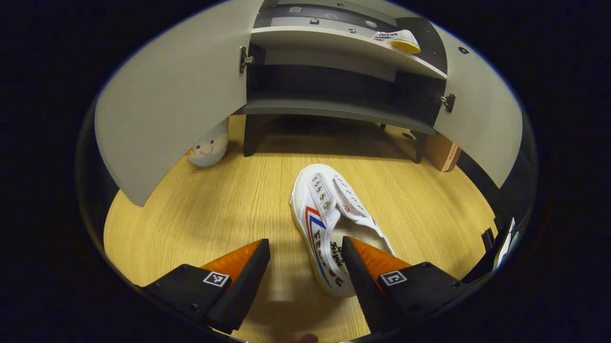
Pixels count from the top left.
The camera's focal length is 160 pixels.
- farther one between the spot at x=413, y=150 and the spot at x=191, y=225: spot at x=413, y=150
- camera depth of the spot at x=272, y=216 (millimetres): 221
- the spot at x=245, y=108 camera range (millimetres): 235
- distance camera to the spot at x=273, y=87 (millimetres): 425
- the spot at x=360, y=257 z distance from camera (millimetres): 103
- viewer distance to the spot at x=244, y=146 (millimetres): 311
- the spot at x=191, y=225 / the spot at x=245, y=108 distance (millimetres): 247
